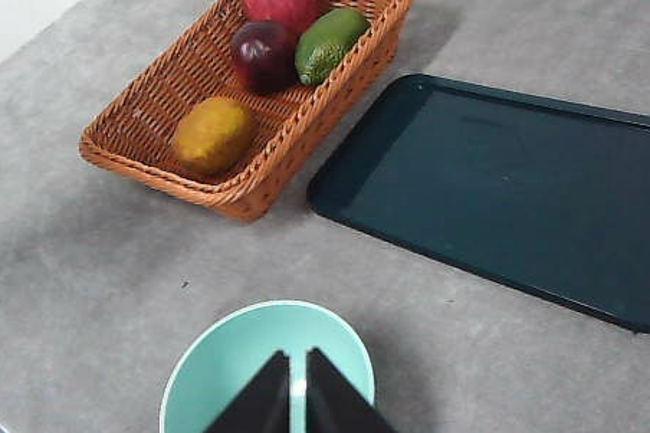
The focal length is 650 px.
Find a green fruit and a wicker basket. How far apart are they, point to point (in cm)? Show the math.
Green fruit: at (330, 38), depth ≈ 53.5 cm
Wicker basket: at (128, 137), depth ≈ 56.6 cm
Gap in the image plane ≈ 19.1 cm
Depth gap = 56.6 - 53.5 = 3.1 cm
Total distance = √(gap in the image plane² + depth gap²) = √(19.1² + 3.1²) = 19.3 cm
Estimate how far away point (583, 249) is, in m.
0.403
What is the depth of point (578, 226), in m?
0.415
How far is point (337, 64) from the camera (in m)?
0.536
